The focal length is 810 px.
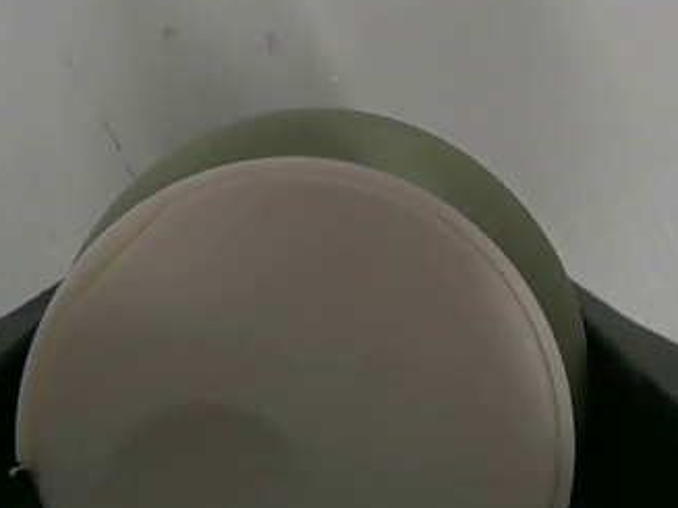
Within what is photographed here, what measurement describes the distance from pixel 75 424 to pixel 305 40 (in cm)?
14.7

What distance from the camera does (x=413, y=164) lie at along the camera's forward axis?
100mm

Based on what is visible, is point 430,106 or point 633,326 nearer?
point 633,326

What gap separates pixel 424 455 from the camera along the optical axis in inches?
3.31

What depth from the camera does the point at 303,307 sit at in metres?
0.08

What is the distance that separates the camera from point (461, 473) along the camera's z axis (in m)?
0.08

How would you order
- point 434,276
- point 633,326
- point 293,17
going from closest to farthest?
point 434,276 < point 633,326 < point 293,17

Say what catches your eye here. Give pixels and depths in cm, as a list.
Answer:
- cream cap (301,401): 8.4 cm

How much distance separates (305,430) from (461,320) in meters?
0.02

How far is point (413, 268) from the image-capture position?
82 mm

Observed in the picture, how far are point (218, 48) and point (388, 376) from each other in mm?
149

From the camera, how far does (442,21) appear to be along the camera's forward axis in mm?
211

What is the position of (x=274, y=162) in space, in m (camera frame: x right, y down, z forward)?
(-0.007, -0.009, 0.083)

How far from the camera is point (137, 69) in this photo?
0.21 metres

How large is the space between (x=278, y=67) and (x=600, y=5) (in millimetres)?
87

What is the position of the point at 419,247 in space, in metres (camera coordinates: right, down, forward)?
(0.008, -0.001, 0.082)

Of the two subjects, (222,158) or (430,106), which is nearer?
(222,158)

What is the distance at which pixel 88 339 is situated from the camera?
0.09 metres
